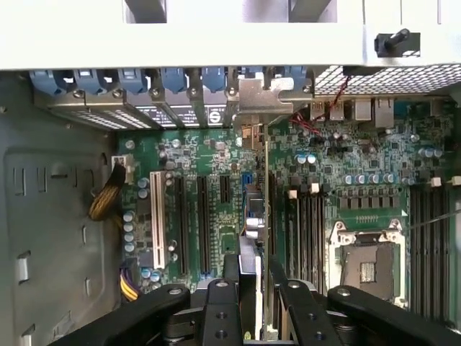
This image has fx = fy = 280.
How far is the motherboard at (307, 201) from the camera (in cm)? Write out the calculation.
Actual size ≈ 30.7 cm
Endpoints: (122, 199), (446, 204)
Size in the image = √((446 − 122)² + (204 − 199)²) = 324 px
Distance from the camera = focal length × actual size / size in the image = 280 × 30.7 / 324 = 26.5 cm
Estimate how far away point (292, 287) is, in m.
0.10
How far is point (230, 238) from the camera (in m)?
0.27
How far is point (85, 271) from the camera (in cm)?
20.2
